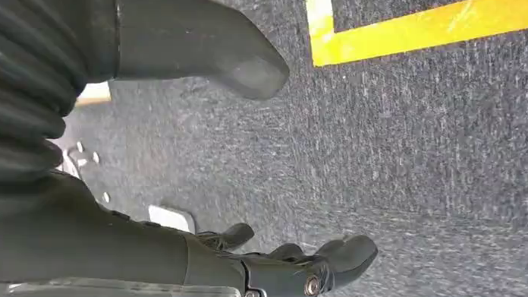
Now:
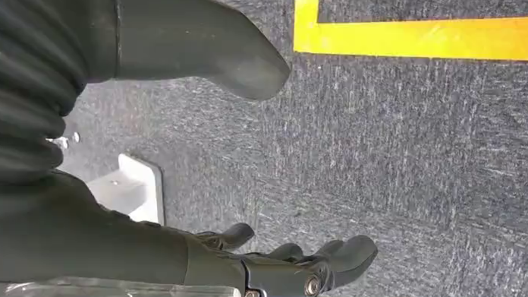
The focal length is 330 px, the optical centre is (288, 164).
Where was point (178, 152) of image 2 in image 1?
[208, 193]
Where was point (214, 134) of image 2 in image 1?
[242, 168]
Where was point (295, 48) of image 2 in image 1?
[315, 63]
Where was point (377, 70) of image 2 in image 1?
[408, 66]
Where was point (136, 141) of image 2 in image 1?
[164, 190]
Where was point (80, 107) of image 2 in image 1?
[106, 166]
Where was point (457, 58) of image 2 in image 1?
[497, 34]
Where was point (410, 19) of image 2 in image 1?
[435, 6]
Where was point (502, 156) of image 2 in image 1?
out of view
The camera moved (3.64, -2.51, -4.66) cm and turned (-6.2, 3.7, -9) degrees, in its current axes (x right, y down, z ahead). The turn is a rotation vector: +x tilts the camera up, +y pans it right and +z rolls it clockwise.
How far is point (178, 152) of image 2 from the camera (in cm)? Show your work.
Same point in image 1: (208, 193)
Lens distortion: small
With the camera's turn undone = (208, 193) rotated by (6.2, -3.7, 9) degrees = (184, 143)
Disparity in y = 143 − 152 = -9 px, too small to triangulate
Estimated depth ≈ 106.0 cm
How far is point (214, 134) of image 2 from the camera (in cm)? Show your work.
Same point in image 1: (242, 168)
Lens distortion: small
With the camera's turn undone = (242, 168) rotated by (6.2, -3.7, 9) degrees = (223, 123)
Disparity in y = 123 − 134 = -11 px
Pixels from centre = 123 − 164 = -41 px
Depth = (focal length × move down − pixels from centre × move ahead) ÷ disparity = (330 × (-2.51) − (-41) × (-4.66)) ÷ (-11) = (-828.3 − 191.06) ÷ (-11) = -1019.36 ÷ (-11) = 92.7 cm
